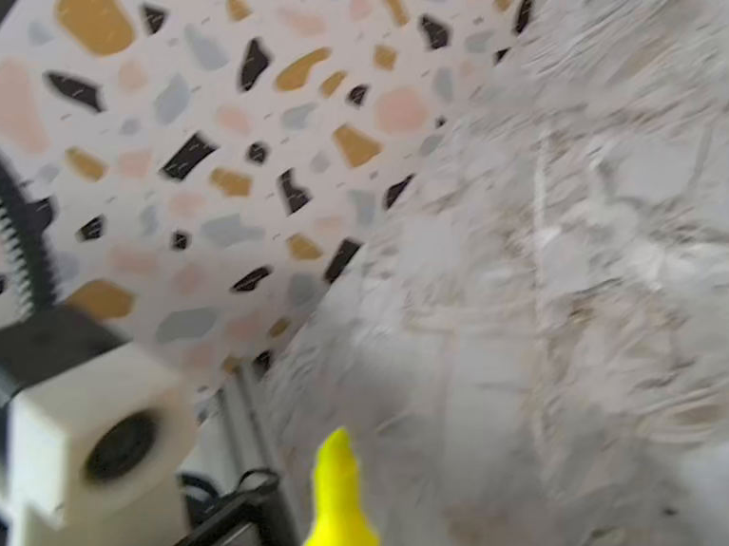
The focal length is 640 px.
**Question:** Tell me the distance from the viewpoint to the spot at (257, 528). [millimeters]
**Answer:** It's 243mm away.

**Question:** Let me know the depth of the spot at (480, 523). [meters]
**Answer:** Roughly 0.381m from the viewpoint.

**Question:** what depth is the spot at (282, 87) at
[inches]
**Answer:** 27.8in or so.

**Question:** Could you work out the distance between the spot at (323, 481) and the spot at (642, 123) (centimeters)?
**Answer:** About 40.4cm apart.

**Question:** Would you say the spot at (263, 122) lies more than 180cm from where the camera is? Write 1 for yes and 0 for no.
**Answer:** 0

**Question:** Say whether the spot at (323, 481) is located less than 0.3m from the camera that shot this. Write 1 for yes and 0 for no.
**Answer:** 1

